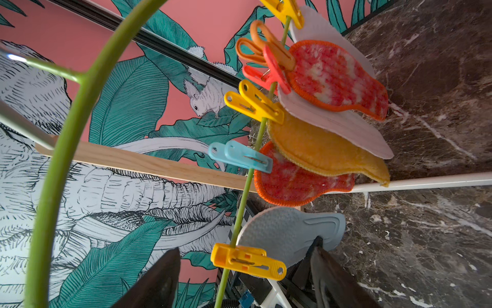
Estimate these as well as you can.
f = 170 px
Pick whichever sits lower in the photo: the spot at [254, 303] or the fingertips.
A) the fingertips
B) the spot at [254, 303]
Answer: B
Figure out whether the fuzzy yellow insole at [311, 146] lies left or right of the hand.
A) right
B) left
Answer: A
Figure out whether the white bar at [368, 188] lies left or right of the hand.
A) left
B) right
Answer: B
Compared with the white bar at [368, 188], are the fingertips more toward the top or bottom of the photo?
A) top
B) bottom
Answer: B
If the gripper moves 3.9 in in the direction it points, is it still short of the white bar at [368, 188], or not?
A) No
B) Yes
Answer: B
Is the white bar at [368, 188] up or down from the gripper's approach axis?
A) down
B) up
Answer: A
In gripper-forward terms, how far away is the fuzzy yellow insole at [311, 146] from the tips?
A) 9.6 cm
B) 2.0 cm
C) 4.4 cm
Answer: A
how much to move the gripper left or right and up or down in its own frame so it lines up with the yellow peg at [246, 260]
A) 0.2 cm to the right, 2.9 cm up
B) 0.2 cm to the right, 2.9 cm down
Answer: B
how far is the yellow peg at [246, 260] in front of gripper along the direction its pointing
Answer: 1.8 cm.
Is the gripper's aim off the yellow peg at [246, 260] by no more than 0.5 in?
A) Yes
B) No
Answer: B
